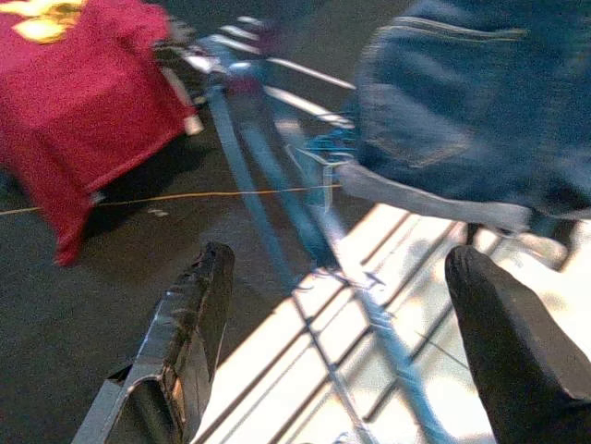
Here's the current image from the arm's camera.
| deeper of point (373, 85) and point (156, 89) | point (156, 89) |
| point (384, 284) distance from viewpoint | 100.3 centimeters |
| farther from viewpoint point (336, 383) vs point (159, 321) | point (336, 383) |
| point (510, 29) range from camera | 27.5 centimeters |
